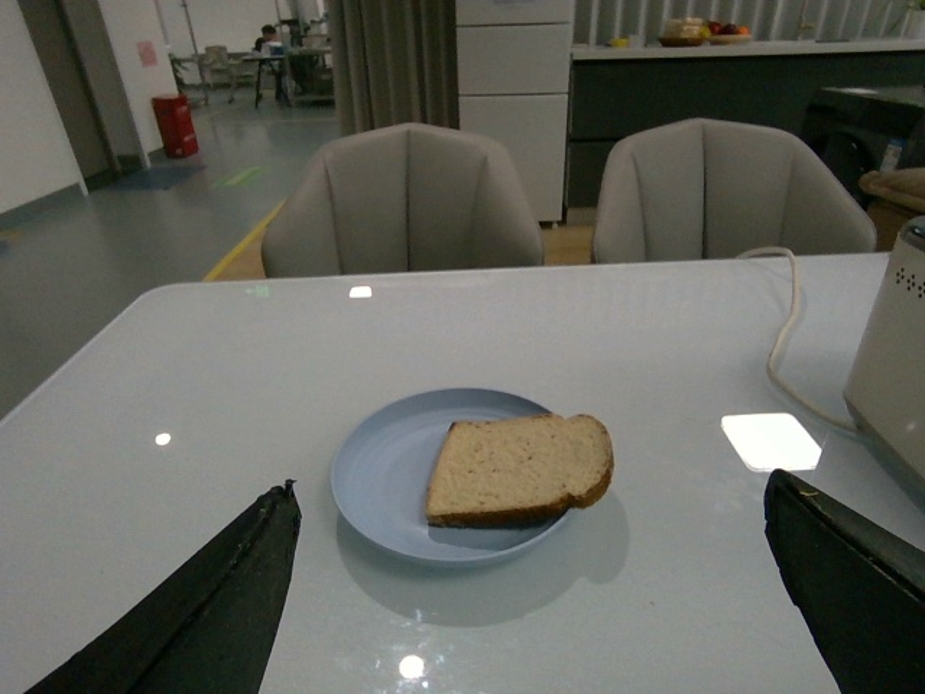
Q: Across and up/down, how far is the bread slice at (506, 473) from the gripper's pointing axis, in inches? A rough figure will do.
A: right: 1 inch; down: 9 inches
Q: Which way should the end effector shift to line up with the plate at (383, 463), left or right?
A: left
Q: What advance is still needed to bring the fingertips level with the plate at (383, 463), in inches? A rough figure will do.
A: 11 inches
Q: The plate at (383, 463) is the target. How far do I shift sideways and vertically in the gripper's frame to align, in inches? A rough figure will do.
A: left: 3 inches, down: 10 inches
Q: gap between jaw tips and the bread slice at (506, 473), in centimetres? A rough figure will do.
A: 34 centimetres
